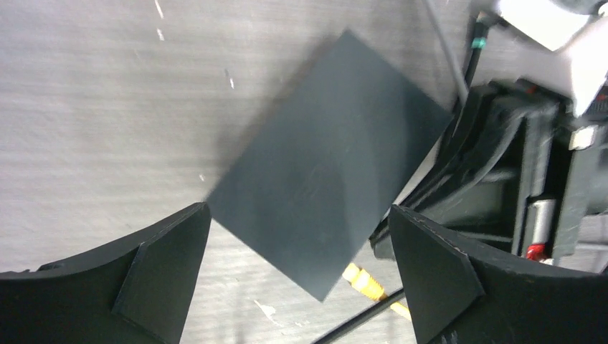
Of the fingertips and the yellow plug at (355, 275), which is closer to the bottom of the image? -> the yellow plug at (355, 275)
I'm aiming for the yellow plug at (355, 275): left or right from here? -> right
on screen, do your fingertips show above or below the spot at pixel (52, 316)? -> above
